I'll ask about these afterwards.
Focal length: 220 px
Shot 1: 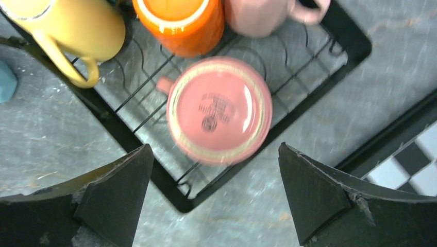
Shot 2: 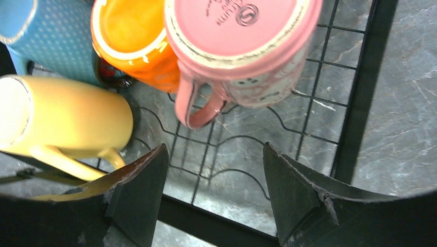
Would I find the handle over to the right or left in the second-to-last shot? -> Left.
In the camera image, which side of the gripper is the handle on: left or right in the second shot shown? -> Left.
